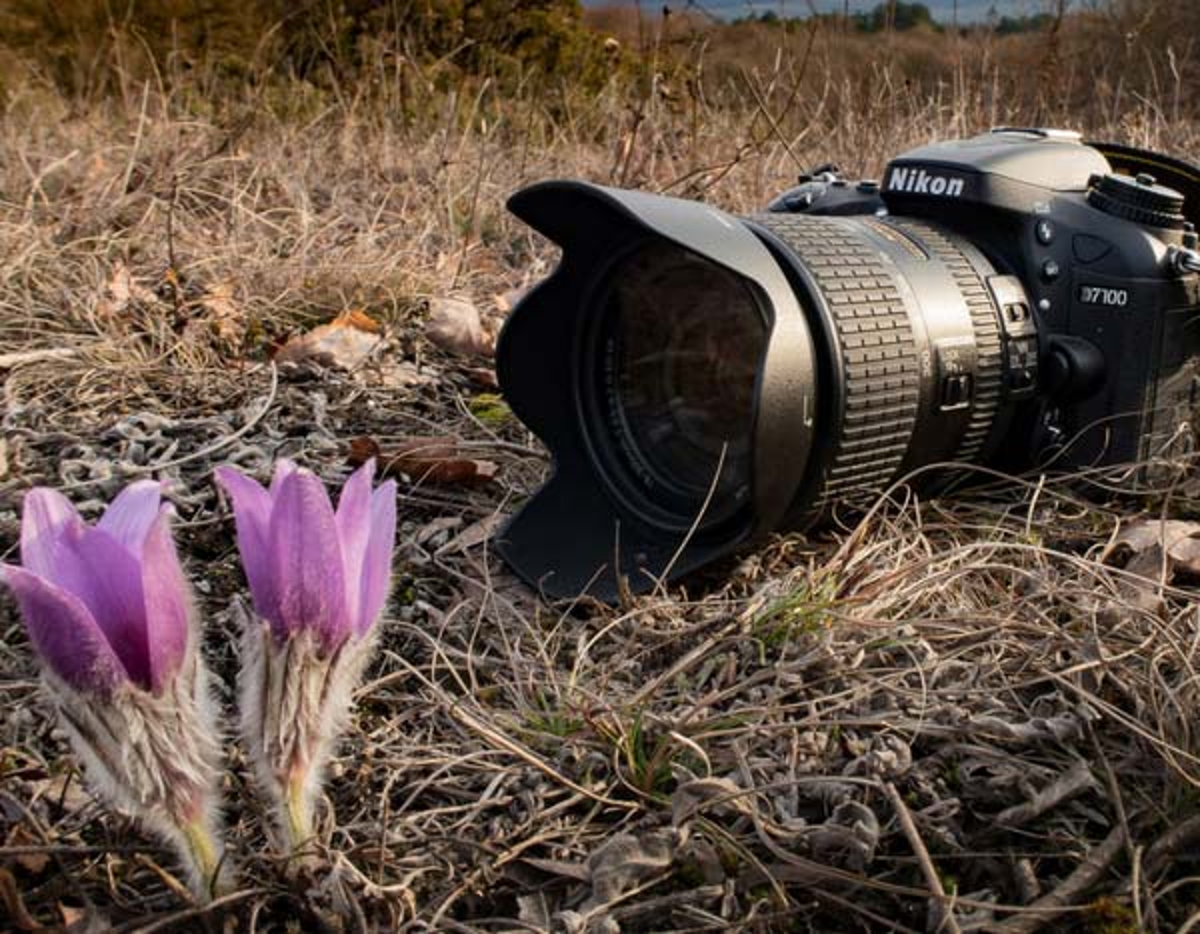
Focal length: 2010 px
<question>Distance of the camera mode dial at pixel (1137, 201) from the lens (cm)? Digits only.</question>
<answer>58.2</answer>
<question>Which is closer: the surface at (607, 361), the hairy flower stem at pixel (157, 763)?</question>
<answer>hairy flower stem at pixel (157, 763)</answer>
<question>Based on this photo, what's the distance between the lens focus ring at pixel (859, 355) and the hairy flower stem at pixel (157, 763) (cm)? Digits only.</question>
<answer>22.3</answer>
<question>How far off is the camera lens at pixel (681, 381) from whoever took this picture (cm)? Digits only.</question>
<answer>57.2</answer>
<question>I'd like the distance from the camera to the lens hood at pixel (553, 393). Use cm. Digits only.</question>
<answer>58.7</answer>
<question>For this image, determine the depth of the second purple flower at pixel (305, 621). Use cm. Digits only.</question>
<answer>39.2</answer>
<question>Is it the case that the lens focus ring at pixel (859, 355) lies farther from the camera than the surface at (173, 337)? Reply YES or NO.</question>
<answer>NO.</answer>
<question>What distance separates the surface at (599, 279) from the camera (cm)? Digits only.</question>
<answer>57.9</answer>
